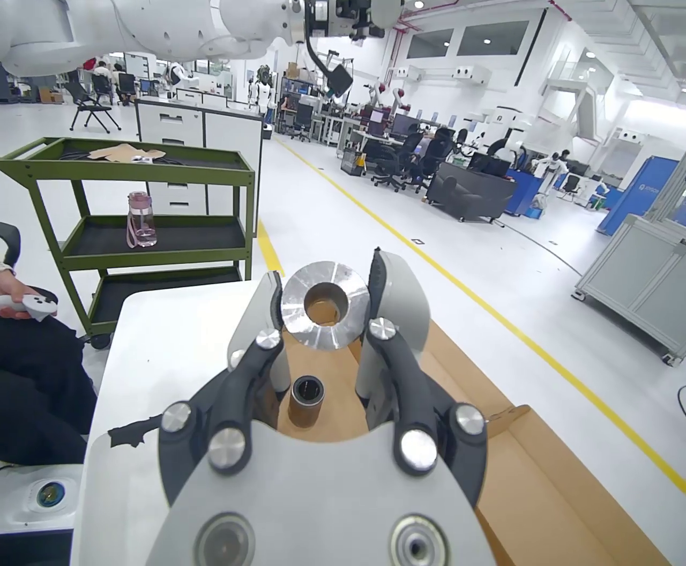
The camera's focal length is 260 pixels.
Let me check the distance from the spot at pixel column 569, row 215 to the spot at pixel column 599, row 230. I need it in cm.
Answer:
As the crow flies, the spot at pixel column 569, row 215 to the spot at pixel column 599, row 230 is 58 cm.
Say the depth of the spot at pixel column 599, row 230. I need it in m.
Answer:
The range from the camera to the spot at pixel column 599, row 230 is 4.21 m.
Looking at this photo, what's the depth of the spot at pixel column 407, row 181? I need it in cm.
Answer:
The depth of the spot at pixel column 407, row 181 is 412 cm.
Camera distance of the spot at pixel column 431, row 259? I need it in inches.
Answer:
Seen from the camera, the spot at pixel column 431, row 259 lies at a depth of 88 in.
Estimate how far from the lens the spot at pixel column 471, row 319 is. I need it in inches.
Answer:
The camera is separated from the spot at pixel column 471, row 319 by 65 in.
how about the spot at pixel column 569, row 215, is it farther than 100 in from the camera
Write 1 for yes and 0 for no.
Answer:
1
